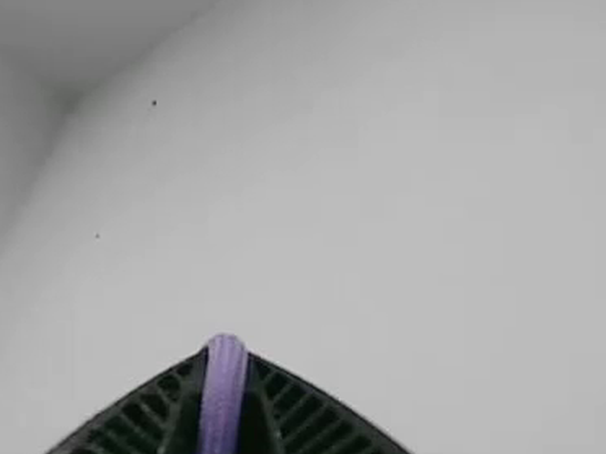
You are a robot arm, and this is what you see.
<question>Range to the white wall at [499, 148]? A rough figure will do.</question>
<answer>~0.7 m</answer>
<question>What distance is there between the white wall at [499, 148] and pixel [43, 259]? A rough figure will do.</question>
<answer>~1.0 m</answer>
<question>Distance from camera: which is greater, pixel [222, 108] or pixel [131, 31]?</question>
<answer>pixel [131, 31]</answer>
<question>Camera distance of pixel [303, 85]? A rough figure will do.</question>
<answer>~1.1 m</answer>
